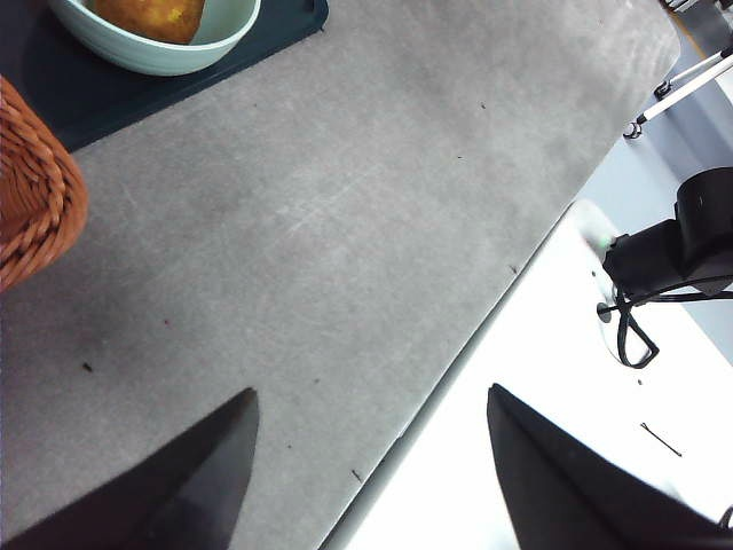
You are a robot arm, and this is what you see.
**Question:** Can you tell if your hand is to the left of the bowl at x=227, y=20? (Y/N)
**Answer:** N.

**Question:** Holding the brownish-orange fruit at x=158, y=20 in place, would the gripper need a rightward shift to come in line with it? (Y/N)
**Answer:** N.

